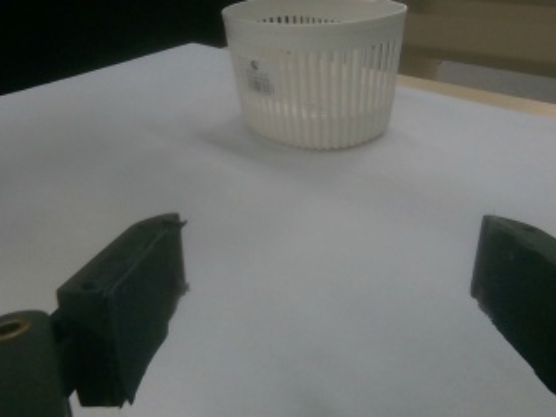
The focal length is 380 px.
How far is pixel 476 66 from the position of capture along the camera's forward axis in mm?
1477

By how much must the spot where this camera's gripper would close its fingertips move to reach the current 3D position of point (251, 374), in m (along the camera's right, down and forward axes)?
(-0.025, 0.067, 0.056)

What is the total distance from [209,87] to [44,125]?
0.18 m

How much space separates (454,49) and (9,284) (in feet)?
5.55

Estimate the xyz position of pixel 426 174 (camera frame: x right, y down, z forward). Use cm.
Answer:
(11.3, -2.6, 28.2)

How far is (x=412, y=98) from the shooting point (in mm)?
399

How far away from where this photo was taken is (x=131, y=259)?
0.07m

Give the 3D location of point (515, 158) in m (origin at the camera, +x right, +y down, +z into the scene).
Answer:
(0.189, -0.039, 0.291)

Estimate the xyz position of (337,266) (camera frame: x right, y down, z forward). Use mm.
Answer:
(35, 33, 215)

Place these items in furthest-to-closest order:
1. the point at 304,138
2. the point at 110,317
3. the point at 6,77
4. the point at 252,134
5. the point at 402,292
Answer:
1. the point at 6,77
2. the point at 252,134
3. the point at 304,138
4. the point at 402,292
5. the point at 110,317

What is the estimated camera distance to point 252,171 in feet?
0.99

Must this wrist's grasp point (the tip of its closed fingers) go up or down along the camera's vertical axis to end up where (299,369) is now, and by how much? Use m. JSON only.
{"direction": "down", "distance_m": 0.065}

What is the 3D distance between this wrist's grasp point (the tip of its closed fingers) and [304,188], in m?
0.17

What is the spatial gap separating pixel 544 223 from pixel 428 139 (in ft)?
0.40

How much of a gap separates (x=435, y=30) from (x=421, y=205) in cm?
154.4

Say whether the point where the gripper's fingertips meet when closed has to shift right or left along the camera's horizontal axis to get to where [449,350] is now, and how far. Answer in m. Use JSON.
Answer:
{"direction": "right", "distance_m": 0.065}

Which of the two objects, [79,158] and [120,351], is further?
[79,158]

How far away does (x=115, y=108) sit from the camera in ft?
1.40

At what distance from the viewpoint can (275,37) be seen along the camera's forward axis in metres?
0.27

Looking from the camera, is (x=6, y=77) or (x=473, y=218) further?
(x=6, y=77)

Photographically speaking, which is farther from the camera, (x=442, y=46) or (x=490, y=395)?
(x=442, y=46)

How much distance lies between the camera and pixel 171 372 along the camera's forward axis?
172 mm

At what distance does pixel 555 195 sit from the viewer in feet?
0.82

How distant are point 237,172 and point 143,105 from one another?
19.6 cm

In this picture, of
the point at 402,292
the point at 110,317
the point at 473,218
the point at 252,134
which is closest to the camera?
the point at 110,317

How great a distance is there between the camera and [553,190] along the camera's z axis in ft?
0.84

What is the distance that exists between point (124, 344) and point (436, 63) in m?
1.78
